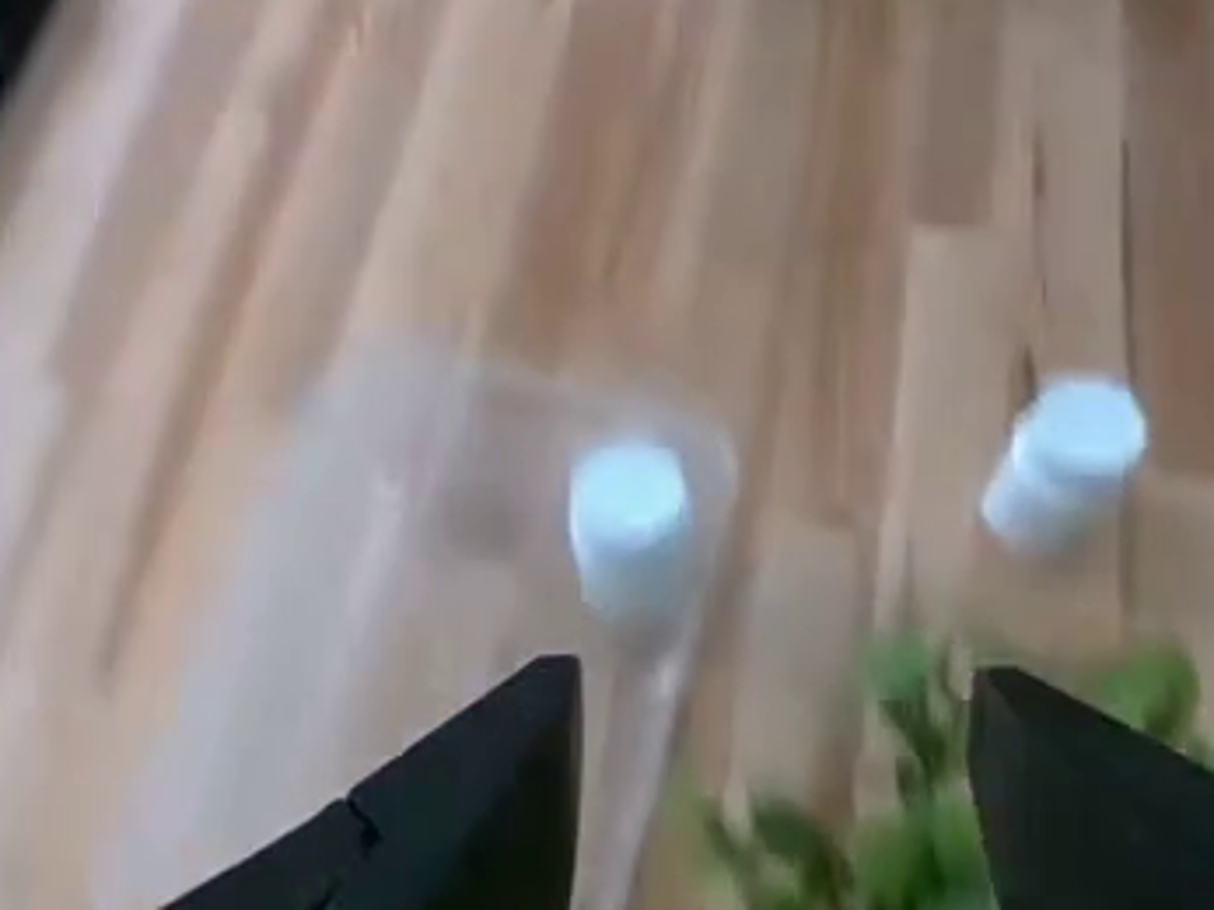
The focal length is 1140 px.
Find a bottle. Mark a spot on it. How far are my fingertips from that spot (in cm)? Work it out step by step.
Where the fingertips would meet: pixel (795, 726), depth ≈ 11.0 cm
Bottle: pixel (1075, 453), depth ≈ 36.3 cm
Ahead = object depth - fingertip depth = 36.3 - 11.0 = 25.3 cm
Right of the fingertips ≈ 11.4 cm
Down from the fingertips ≈ -4.3 cm
Total distance = √(ahead² + right² + down²) = √(25.3² + 11.4² + (-4.3)²) = 28.1 cm
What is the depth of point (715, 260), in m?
0.476
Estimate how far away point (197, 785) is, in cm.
39.2
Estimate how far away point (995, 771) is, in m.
0.099
